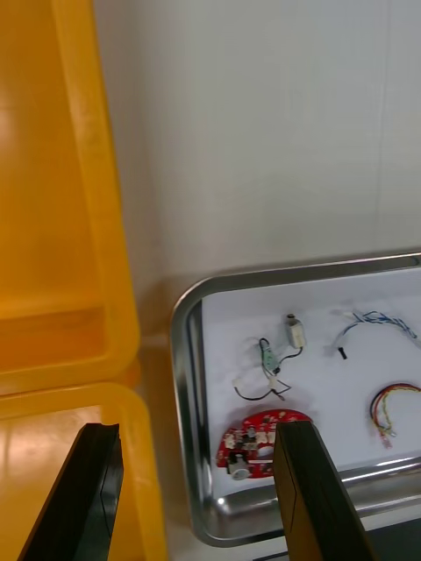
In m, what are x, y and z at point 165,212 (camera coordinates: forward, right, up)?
(0.242, -0.026, 0.042)

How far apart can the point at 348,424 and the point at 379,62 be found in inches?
11.95

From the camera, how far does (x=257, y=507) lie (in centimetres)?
32.1

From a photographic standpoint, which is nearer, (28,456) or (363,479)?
(28,456)

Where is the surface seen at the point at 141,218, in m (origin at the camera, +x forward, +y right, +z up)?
(0.241, -0.042, 0.037)

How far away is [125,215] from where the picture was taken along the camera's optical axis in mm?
238

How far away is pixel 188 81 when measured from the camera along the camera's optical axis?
0.721 feet

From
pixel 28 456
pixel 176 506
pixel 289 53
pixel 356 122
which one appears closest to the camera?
pixel 289 53

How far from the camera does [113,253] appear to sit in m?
0.177

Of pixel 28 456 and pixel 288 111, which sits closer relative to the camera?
pixel 288 111

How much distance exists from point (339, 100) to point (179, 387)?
234 millimetres

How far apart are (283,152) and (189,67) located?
84 mm

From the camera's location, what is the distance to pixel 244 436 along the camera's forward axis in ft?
0.959

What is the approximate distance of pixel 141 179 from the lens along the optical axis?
0.765 feet

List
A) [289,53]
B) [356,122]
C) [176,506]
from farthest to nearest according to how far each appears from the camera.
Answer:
[176,506], [356,122], [289,53]

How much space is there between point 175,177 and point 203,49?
0.081 metres

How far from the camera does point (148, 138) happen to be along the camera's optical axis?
0.226 metres

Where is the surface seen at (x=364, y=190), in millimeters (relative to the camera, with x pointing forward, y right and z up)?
(261, 124, 62)

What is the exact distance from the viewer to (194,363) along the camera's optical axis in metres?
0.268

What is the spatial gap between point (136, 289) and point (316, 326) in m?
0.150

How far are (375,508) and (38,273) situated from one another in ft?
1.203

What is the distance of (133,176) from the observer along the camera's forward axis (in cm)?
23.2
